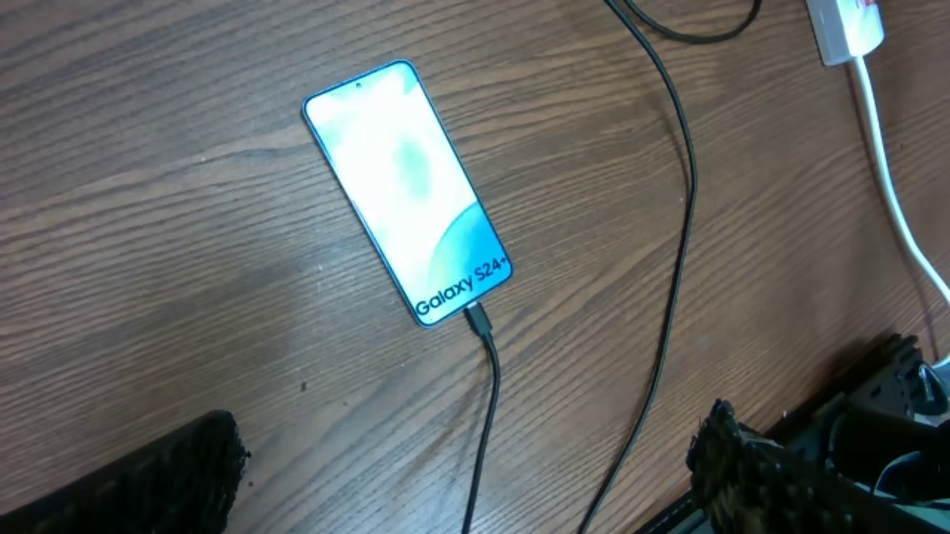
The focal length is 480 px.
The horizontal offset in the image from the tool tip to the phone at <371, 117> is 6 centimetres to the left.
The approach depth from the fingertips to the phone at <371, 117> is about 23 centimetres.
